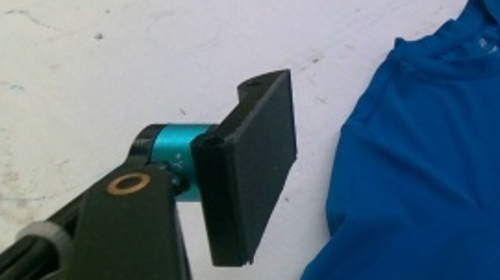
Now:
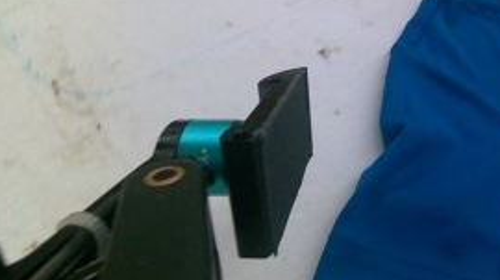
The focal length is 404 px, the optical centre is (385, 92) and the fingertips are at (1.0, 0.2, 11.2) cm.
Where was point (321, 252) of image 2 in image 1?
out of view
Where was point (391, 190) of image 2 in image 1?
out of view
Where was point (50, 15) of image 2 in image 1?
out of view
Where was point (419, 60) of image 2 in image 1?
[369, 138]
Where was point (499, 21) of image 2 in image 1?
[450, 88]
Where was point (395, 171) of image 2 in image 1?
[339, 263]
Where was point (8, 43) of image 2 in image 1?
out of view
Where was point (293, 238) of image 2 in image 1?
out of view
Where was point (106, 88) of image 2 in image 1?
[50, 191]
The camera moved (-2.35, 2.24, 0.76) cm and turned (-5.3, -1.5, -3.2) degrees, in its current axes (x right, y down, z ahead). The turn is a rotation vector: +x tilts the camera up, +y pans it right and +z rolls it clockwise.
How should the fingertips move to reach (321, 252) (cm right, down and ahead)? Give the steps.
Match in image 1: out of view, so can't triangulate
Depth by eye ≈ 15.6 cm
Right of the camera = (x - centre x) · depth / focal length = (321 - 385) · 15.6 / 404 = -2.5 cm
Down from the camera = (y - centre y) · depth / focal length = (252 - 92) · 15.6 / 404 = 6.2 cm
Offset = (right, down, depth) - fingertips = (-2.5, 6.2, 15.6) - (1.0, 0.2, 11.2) = (-3.5, 6.0, 4.4) cm
Between the fingers? no
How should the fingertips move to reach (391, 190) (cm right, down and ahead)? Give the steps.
Match in image 1: out of view, so can't triangulate
Depth by eye ≈ 17.4 cm
Right of the camera = (x - centre x) · depth / focal length = (391 - 385) · 17.4 / 404 = 0.3 cm
Down from the camera = (y - centre y) · depth / focal length = (190 - 92) · 17.4 / 404 = 4.2 cm
Offset = (right, down, depth) - fingertips = (0.3, 4.2, 17.4) - (1.0, 0.2, 11.2) = (-0.7, 4.0, 6.2) cm
Between the fingers? no
